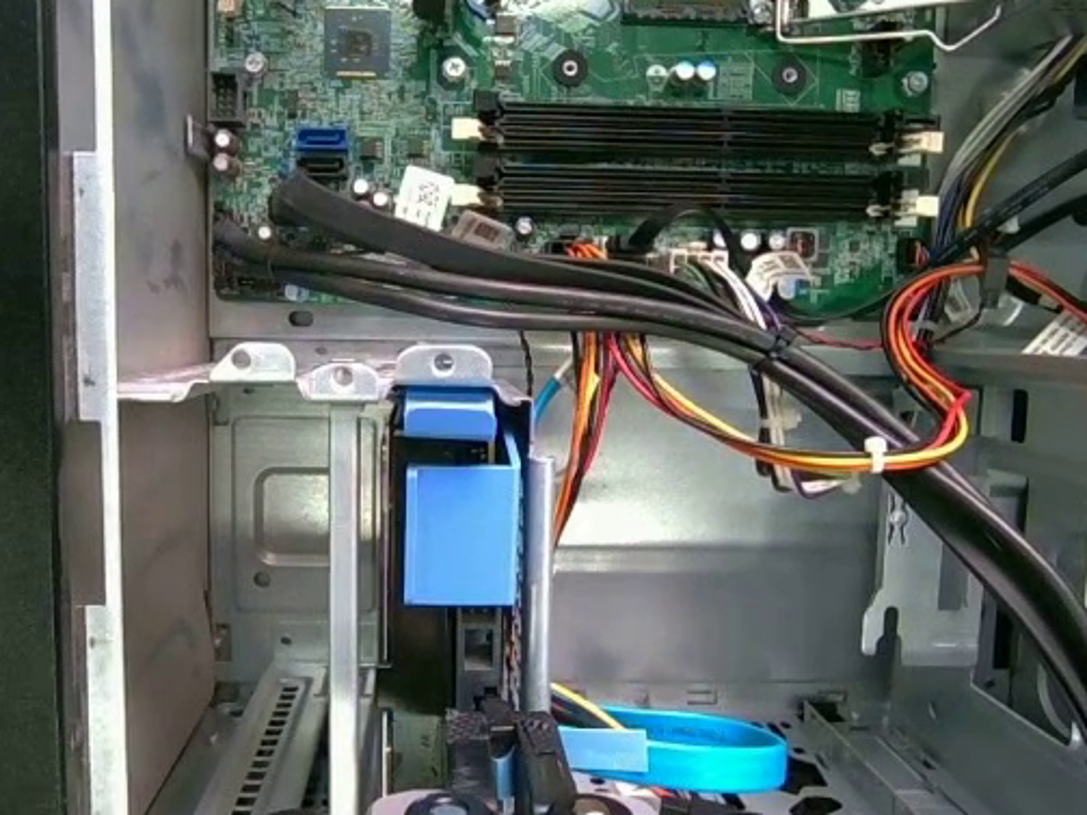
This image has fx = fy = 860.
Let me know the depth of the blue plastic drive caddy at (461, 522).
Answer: 156mm
